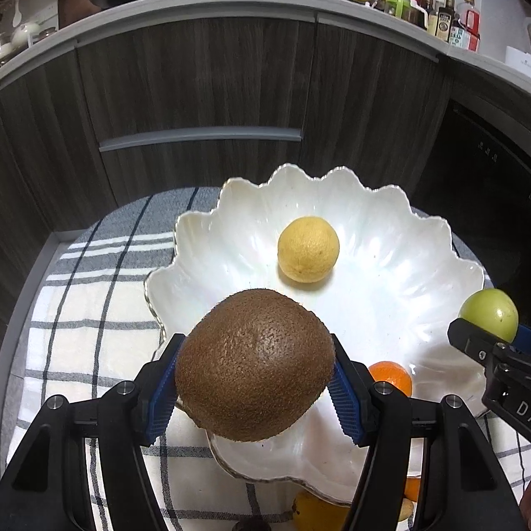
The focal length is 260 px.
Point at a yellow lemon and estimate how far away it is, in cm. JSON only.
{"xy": [307, 248], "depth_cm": 19.9}
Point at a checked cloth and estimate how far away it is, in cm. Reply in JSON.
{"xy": [91, 323], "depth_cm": 20.5}
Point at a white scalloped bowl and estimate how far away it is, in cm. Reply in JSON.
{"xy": [403, 240], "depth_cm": 23.7}
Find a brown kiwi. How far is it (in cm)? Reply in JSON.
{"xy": [254, 365], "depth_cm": 7.5}
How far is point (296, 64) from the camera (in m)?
0.453
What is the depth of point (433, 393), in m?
0.155
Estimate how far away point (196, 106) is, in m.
0.540
